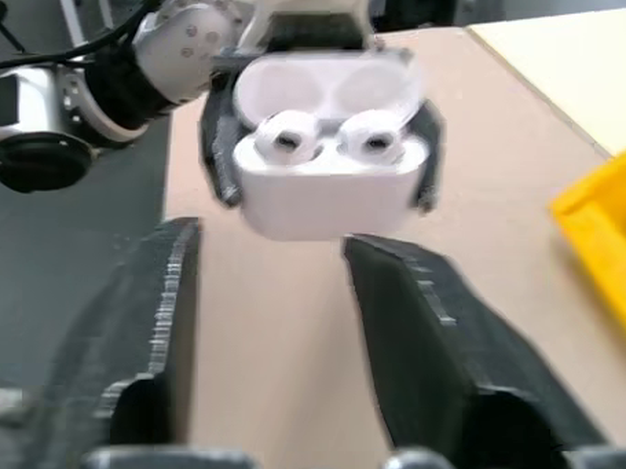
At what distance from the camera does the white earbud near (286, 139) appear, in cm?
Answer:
13.8 centimeters.
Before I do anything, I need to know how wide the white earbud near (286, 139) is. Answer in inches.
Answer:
0.6 inches.
